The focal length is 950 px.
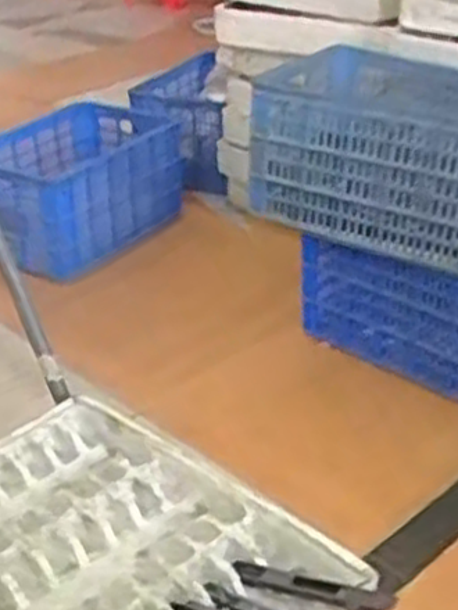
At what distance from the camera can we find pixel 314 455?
5.196 ft

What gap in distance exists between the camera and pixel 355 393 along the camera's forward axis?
1.708 m

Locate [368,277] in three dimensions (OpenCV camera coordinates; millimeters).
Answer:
(250, -50, 1743)

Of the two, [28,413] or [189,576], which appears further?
[28,413]

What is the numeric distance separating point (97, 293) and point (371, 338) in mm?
592

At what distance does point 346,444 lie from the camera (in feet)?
5.223

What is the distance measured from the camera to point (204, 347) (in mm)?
1868

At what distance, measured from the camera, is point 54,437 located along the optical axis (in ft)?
4.259

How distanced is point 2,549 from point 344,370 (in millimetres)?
809

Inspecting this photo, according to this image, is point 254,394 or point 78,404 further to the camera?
point 254,394

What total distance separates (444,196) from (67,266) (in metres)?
0.848

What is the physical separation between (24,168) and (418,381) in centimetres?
100.4

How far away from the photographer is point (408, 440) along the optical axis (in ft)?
5.159

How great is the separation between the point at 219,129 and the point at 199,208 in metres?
0.247

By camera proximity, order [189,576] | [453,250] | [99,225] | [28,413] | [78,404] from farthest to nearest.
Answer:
[99,225] > [28,413] > [453,250] > [78,404] > [189,576]

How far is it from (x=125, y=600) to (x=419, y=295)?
0.822 m

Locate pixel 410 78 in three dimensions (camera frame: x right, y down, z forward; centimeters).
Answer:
(33.0, -41.5, 175.5)

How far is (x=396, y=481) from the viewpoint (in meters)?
1.491

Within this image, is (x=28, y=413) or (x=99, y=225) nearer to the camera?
(x=28, y=413)

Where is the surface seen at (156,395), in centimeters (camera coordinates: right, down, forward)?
(-13.3, 16.4, 173.1)

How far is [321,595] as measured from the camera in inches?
41.94

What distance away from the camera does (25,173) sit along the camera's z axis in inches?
83.90

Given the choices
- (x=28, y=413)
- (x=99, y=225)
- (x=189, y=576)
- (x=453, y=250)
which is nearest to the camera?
(x=189, y=576)
